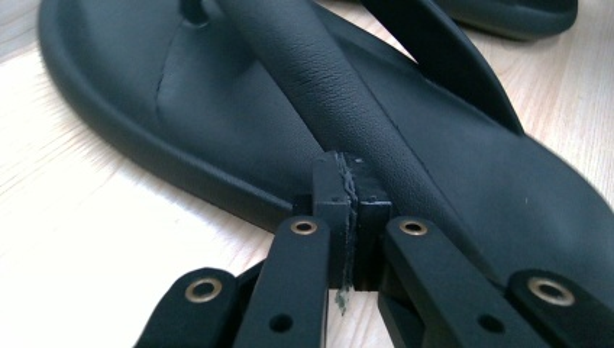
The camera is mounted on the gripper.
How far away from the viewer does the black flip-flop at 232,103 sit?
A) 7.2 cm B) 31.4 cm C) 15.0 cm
C
